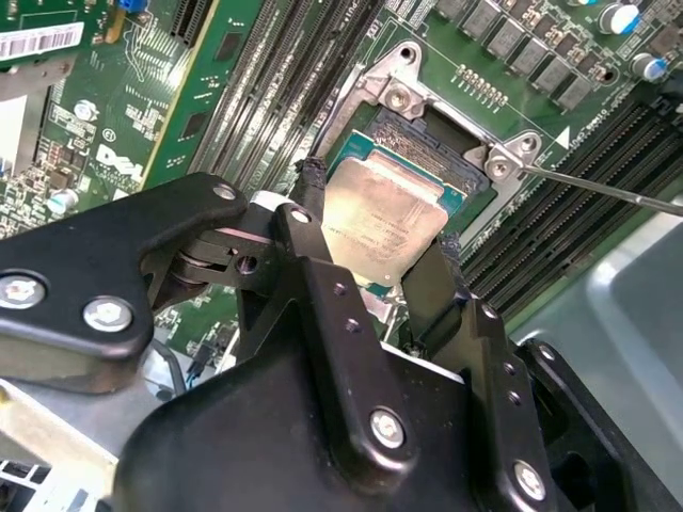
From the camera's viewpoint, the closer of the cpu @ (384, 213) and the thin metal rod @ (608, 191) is the thin metal rod.
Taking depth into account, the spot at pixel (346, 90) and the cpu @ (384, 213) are 4.8 cm apart.
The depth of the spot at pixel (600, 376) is 15.8 cm.
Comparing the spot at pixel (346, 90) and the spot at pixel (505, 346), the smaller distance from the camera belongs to the spot at pixel (505, 346).
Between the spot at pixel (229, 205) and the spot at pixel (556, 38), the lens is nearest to the spot at pixel (229, 205).
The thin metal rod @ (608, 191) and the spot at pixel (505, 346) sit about 5.6 cm from each other.
